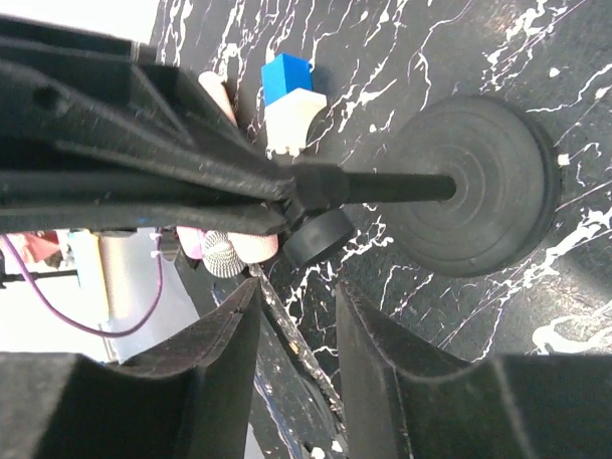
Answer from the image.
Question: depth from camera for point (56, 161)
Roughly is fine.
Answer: I'd say 13 cm.

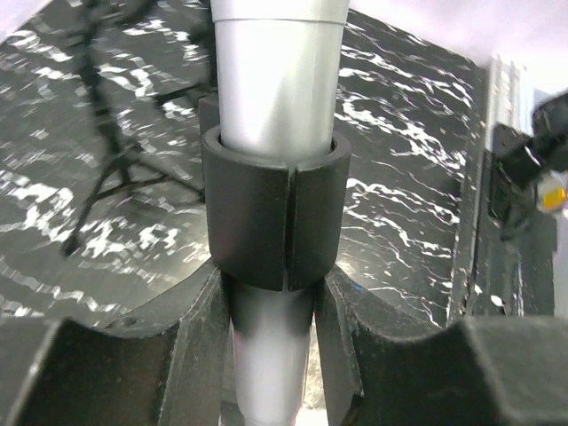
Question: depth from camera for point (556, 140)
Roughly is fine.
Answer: I'd say 46 cm.

